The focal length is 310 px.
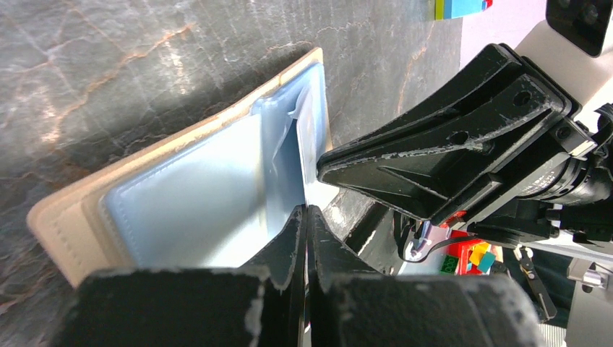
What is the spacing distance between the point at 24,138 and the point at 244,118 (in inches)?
2.96

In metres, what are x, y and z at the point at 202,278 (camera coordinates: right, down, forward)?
(-0.012, 0.011, 0.033)

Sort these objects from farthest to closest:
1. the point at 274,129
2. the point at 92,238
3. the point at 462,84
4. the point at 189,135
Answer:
the point at 462,84
the point at 274,129
the point at 189,135
the point at 92,238

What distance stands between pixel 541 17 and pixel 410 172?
0.519 metres

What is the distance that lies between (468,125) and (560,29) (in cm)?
6.9

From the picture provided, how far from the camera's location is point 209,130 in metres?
0.128

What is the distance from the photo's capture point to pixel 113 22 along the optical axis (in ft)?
0.319

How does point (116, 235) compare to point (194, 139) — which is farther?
point (194, 139)

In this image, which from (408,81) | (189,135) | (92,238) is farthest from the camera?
(408,81)

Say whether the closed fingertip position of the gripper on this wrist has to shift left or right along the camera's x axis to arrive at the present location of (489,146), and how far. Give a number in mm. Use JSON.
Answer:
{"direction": "right", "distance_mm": 96}

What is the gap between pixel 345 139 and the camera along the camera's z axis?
0.238m

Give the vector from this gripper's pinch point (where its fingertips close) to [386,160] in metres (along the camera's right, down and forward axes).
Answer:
(0.045, -0.026, 0.030)

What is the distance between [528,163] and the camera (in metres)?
0.168

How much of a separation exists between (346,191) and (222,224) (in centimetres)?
13.6

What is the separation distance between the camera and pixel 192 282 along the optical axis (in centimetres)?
3.3

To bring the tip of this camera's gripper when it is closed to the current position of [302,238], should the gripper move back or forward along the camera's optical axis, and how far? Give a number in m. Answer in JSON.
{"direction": "back", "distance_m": 0.045}

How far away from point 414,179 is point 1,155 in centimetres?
17.8

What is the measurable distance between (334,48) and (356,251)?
18.3 centimetres

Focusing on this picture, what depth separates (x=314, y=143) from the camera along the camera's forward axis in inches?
7.38

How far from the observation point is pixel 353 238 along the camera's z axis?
0.312 m

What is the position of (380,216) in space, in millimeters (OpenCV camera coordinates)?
(75, 45, 341)

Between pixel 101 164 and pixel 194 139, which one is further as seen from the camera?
pixel 194 139

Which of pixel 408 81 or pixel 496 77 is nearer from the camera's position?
pixel 496 77

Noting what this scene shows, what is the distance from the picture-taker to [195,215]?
126mm

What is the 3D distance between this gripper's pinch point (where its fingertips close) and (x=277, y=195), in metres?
0.021

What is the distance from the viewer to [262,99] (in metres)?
0.147

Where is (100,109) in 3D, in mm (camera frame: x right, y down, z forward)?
(-67, -21, 98)
